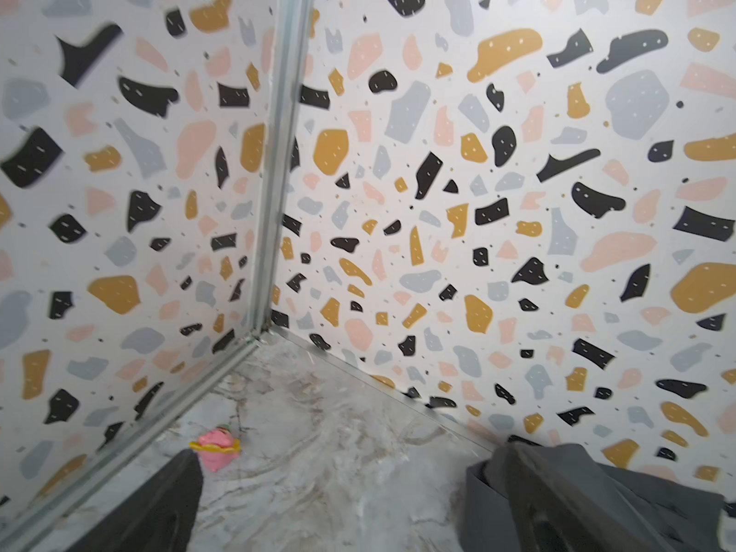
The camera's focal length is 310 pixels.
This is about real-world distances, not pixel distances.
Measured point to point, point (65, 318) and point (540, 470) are 41 centimeters apart.
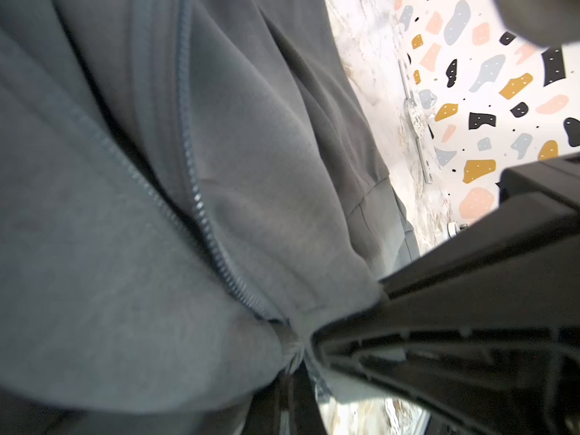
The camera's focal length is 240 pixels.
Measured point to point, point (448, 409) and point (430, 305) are 3 centimeters apart.
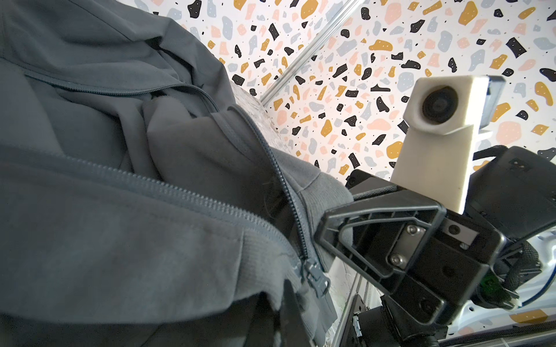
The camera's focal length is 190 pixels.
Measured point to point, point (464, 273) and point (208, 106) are 33 centimeters apart.
